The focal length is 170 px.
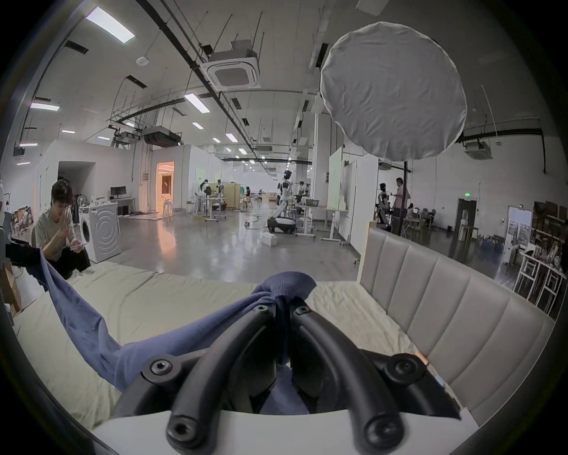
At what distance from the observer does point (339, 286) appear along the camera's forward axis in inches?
35.64

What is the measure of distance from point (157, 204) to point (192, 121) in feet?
13.037

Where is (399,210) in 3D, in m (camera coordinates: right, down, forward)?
(2.541, -0.375, 3.136)

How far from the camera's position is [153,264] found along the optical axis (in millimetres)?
1914

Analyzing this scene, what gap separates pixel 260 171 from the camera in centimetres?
688.6

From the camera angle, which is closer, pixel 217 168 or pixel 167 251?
pixel 167 251

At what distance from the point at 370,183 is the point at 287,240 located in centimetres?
201.5

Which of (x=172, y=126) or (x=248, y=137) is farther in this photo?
(x=248, y=137)

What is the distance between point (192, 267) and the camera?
2069 mm

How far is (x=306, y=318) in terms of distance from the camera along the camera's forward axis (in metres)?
0.078

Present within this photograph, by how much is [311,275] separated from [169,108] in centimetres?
771.7

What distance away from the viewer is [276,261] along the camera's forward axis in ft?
8.179

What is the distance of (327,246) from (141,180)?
760.0cm

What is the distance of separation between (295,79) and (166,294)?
6174mm

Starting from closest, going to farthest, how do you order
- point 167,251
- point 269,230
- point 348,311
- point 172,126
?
point 348,311
point 167,251
point 269,230
point 172,126

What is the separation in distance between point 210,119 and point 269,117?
2.556 meters

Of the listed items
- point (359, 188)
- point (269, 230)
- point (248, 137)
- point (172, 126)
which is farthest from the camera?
point (248, 137)

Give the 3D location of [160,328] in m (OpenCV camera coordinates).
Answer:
(-0.484, 0.394, 0.460)

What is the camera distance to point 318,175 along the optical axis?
5506 mm

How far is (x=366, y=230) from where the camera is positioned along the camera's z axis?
90.3cm

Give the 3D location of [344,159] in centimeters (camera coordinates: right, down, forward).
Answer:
(155.6, -176.0, 391.6)

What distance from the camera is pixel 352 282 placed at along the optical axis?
0.955 m
